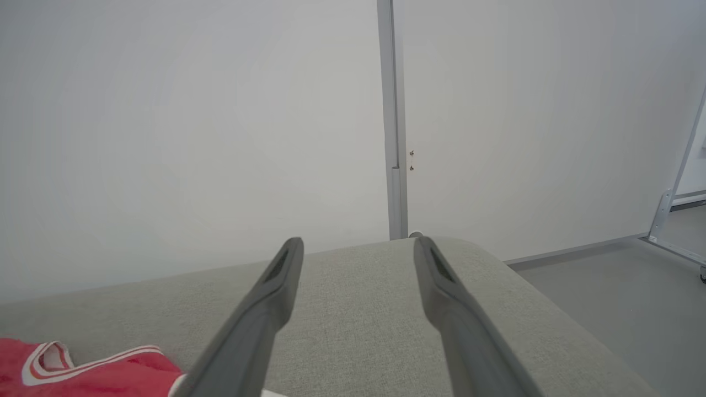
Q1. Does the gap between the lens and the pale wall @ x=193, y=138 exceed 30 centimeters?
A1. Yep

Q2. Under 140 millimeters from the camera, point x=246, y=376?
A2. Yep

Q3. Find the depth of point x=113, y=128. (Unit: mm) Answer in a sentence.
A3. Along the camera's viewing axis, point x=113, y=128 is 500 millimeters out.

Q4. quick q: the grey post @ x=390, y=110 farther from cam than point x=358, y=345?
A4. Yep

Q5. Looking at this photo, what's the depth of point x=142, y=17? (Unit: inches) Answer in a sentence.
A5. In this image, the depth of point x=142, y=17 is roughly 18 inches.

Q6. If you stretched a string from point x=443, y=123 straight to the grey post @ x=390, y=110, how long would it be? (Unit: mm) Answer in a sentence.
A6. Going straight from point x=443, y=123 to the grey post @ x=390, y=110 covers 164 millimeters.

